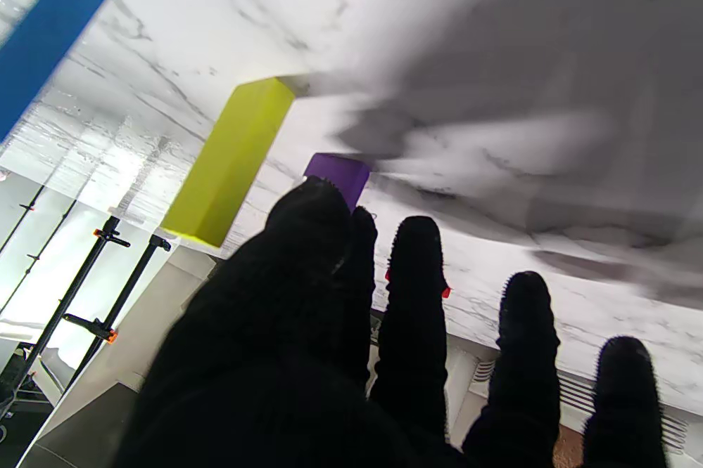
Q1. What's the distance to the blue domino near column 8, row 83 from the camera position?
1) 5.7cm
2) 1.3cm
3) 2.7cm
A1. 1

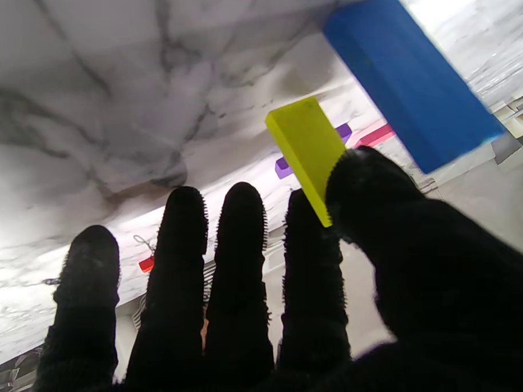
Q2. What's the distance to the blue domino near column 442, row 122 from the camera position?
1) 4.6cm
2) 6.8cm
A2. 2

